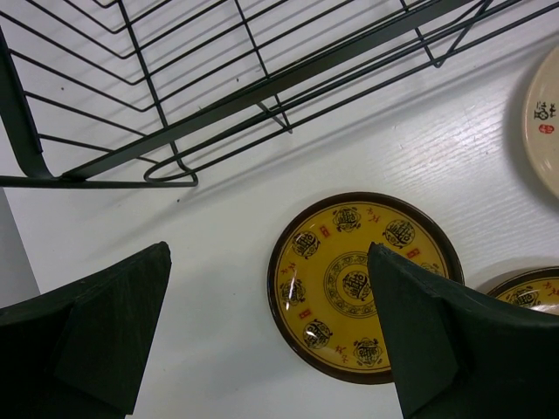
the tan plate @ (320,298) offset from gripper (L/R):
4 cm to the right.
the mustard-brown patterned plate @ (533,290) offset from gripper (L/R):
19 cm to the right.
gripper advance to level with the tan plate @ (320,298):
5 cm.
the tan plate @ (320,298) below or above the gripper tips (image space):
Below.
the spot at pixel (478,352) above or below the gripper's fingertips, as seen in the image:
Below.
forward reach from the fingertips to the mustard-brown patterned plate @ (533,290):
3 cm.
